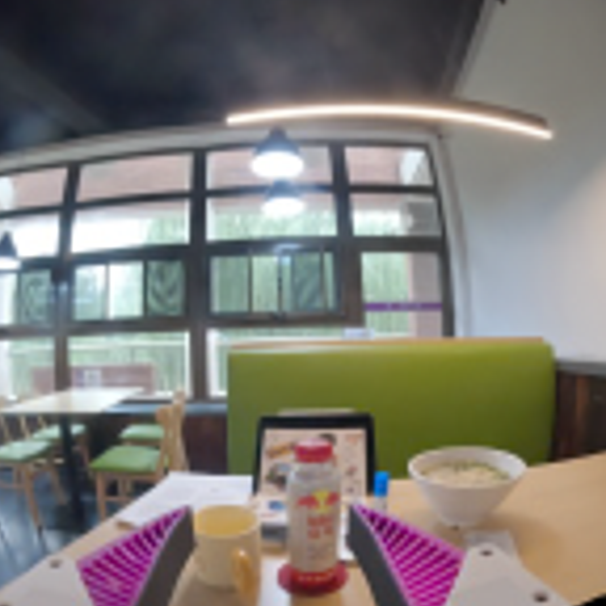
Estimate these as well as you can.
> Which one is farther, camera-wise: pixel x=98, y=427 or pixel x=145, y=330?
Pixel x=145, y=330
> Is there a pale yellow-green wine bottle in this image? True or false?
False
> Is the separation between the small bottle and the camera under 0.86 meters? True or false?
True
